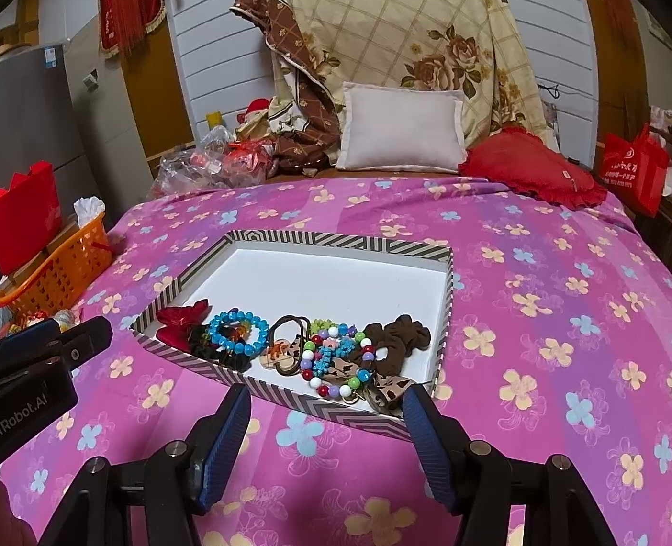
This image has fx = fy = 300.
Q1. Which one's nearer, the spot at (x=376, y=95) or the spot at (x=103, y=257)?
A1. spot at (x=103, y=257)

Q2. What distance is the spot at (x=538, y=345) from the camera at in mm? Digits only.
A2. 243

Q3. The spot at (x=432, y=367) — depth in mm? Digits only.
A3. 228

Q4. I'd like the distance from the camera to the spot at (x=301, y=538). (in mm) Digits only.
A4. 134

Q5. Which is farther away in this picture, the spot at (x=489, y=220) or the spot at (x=207, y=108)?
A5. spot at (x=207, y=108)

Q6. Quick check: how far is the spot at (x=432, y=367) from the spot at (x=538, y=345) in mm? Digits only.
A6. 128

